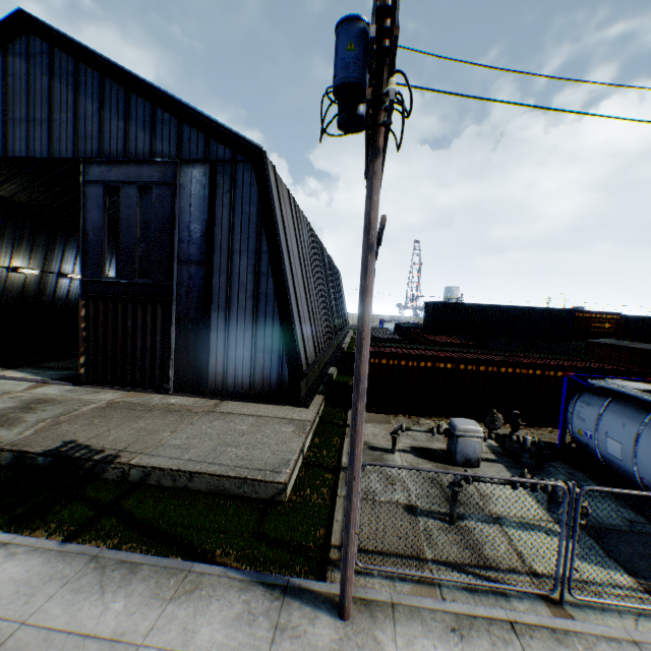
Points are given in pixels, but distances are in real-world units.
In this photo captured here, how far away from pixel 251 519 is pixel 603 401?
11382 millimetres

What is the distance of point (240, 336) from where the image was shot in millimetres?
14695

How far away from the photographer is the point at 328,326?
2694 centimetres

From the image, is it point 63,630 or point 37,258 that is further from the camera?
point 37,258

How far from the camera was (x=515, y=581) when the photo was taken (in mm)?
6188

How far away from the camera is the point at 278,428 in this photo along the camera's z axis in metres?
11.7

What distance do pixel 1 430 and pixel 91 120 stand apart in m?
13.6

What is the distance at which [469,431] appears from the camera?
10.6 meters

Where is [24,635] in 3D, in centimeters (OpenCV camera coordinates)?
(-434, 448, 470)

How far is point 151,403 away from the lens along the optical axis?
535 inches

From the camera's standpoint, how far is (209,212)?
1437cm

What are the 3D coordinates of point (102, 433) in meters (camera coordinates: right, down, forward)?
(-7.13, 3.46, 10.39)

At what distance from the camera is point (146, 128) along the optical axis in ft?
48.1

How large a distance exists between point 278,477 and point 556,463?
9808 mm

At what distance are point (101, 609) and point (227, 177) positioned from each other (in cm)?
1440

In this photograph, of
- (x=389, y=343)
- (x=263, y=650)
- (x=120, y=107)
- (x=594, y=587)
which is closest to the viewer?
(x=263, y=650)

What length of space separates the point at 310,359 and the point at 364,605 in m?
11.8

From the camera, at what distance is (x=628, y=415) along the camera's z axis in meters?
9.55

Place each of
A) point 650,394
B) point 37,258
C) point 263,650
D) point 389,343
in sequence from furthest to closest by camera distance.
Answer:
1. point 37,258
2. point 389,343
3. point 650,394
4. point 263,650

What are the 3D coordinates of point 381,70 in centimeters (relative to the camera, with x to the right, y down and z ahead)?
(82, -368, 471)

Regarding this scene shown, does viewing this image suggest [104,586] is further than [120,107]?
No

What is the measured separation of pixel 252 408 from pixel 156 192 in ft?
34.5
